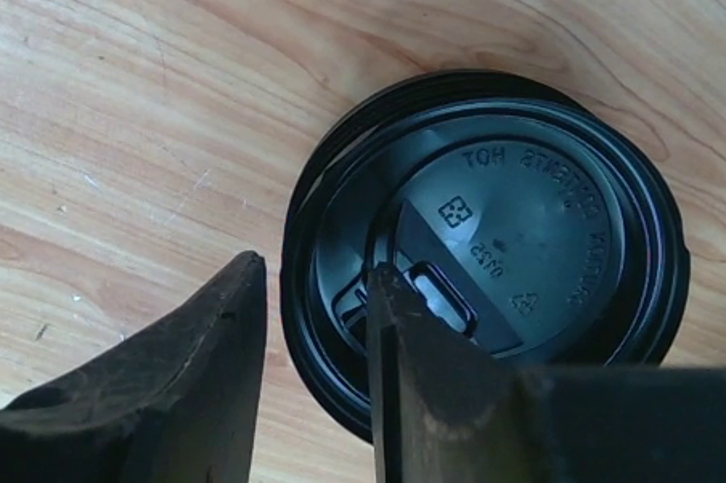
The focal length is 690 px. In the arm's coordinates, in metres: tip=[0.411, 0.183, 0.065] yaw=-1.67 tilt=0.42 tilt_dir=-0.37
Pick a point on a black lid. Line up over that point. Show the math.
Black lid: at (474, 185)
Going straight down, the gripper lands at: (311, 250)
Error right in the image ≈ 0.038 m
Error up in the image ≈ 0.012 m
Image right, in the arm's axes = (cos(yaw), sin(yaw)) = (cos(-1.67), sin(-1.67)) = (-0.099, -0.995)
Image up, in the arm's axes = (-sin(yaw), cos(yaw)) = (0.995, -0.099)
Move = error right × image right + error up × image up = 0.038 × (-0.099, -0.995) + 0.012 × (0.995, -0.099) = (0.008, -0.039) m
Target = tip + move = (0.411, 0.183) + (0.008, -0.039) = (0.419, 0.144) m
Length of the move = √(0.008² + (-0.039)²) = 0.040 m
Lined up already (within 0.02 m)? 0.040 ≥ 0.02, so no
